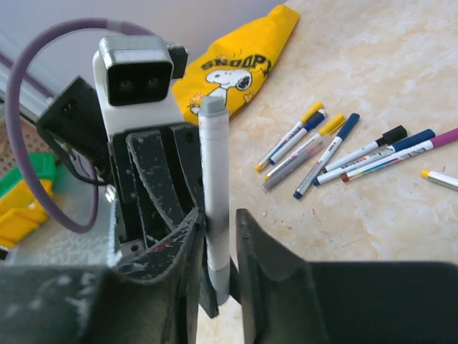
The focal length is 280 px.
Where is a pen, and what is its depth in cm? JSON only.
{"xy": [353, 118], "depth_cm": 37.4}
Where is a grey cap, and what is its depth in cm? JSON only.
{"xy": [212, 105], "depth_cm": 11.4}
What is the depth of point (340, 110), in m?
0.407
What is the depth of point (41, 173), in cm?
80.6
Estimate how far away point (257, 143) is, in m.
0.462
